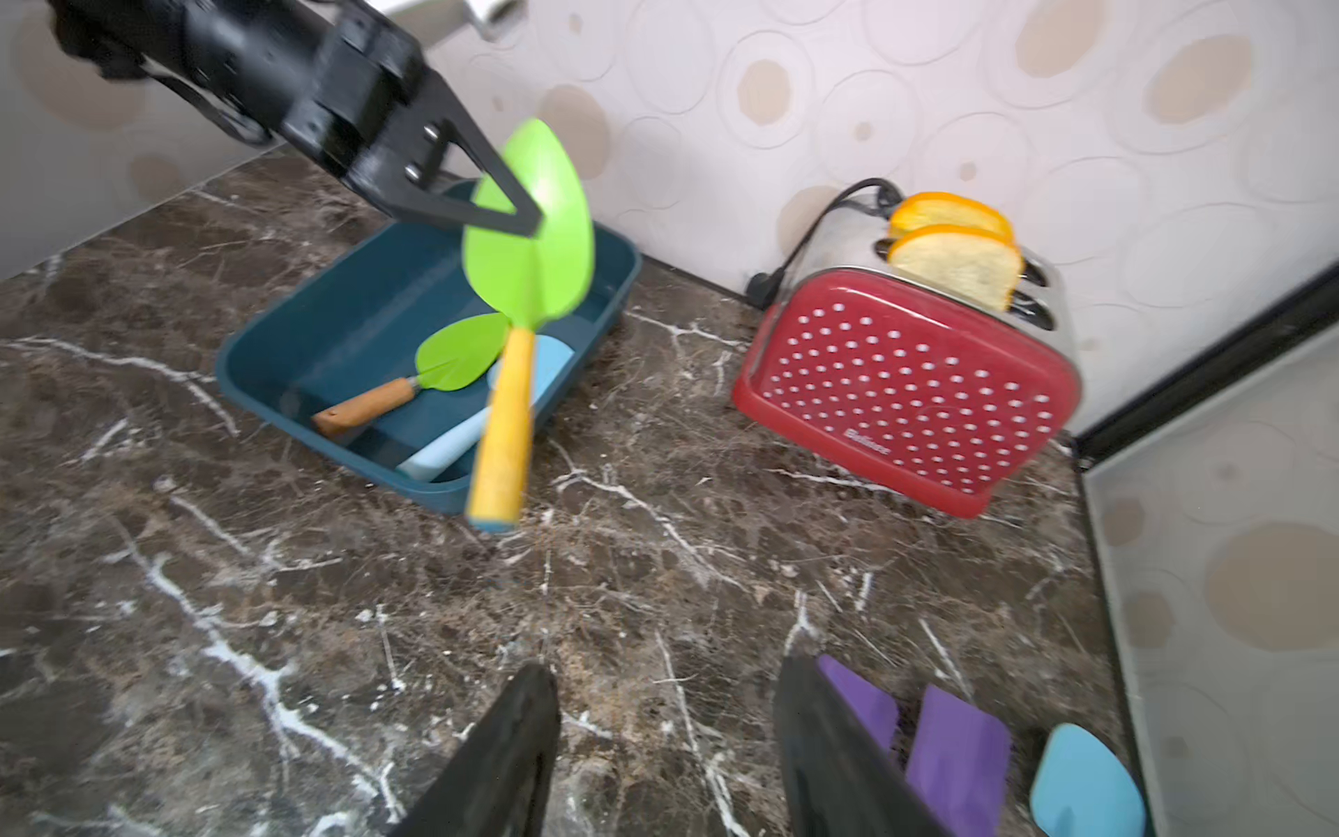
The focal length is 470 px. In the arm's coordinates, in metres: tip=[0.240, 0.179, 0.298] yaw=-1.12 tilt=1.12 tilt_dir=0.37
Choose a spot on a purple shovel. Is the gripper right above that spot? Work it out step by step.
Purple shovel: pixel (959, 751)
Spot straight below the gripper: (597, 765)
Gap right in the picture ≈ 0.268 m
Gap up in the picture ≈ 0.012 m
Picture right, in the arm's axes = (cos(yaw), sin(yaw)) = (cos(-1.12), sin(-1.12)) = (0.436, -0.900)
Picture up, in the arm's axes = (-sin(yaw), cos(yaw)) = (0.900, 0.436)
Move = gap right * picture right + gap up * picture up = 0.268 * (0.436, -0.900) + 0.012 * (0.900, 0.436) = (0.128, -0.236) m
New position = tip + move = (0.240, 0.179) + (0.128, -0.236) = (0.368, -0.057) m
Distance to move = sqrt(0.128^2 + (-0.236)^2) = 0.268 m
Lined up (within 0.02 m)? 0.268 >= 0.02, so no
